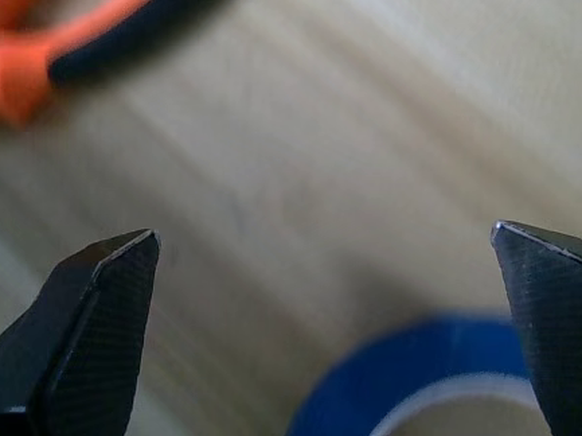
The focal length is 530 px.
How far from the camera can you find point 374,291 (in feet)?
0.506

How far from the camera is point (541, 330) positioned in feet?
0.288

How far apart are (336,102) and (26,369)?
12.9cm

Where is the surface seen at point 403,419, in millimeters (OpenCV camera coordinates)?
(30, 53, 142)

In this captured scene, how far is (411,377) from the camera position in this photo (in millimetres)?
141

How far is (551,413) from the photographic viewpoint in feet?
0.276

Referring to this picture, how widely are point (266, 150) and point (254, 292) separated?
0.143ft

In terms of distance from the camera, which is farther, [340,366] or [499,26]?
[499,26]

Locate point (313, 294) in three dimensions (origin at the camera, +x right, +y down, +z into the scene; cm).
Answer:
(0.6, 2.2, 15.5)

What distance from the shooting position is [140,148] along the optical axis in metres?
0.163

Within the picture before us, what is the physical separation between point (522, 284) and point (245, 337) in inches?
3.19

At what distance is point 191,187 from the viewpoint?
0.162 metres

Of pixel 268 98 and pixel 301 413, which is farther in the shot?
pixel 268 98

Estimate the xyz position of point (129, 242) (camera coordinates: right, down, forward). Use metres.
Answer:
(-0.027, 0.004, 0.090)

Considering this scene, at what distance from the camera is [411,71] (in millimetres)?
171

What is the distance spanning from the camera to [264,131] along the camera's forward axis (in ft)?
0.543

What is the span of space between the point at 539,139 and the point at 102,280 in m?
0.142

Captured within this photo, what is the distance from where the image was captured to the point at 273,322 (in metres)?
0.153
